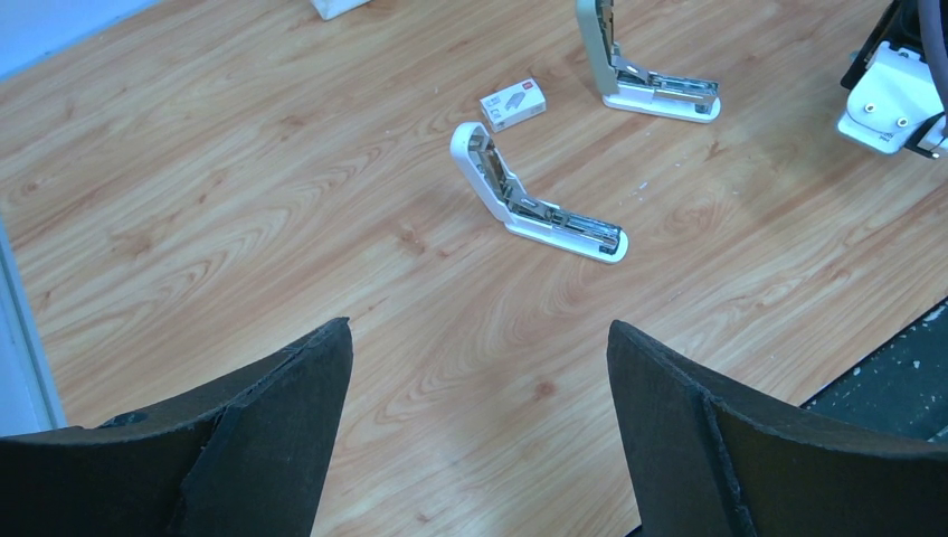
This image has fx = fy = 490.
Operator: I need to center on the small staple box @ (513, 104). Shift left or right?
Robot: Right
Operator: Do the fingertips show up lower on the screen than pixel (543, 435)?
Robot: No
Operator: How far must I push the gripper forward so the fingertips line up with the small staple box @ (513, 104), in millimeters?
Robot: 319 mm
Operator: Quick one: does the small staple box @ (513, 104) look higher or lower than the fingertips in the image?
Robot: Higher
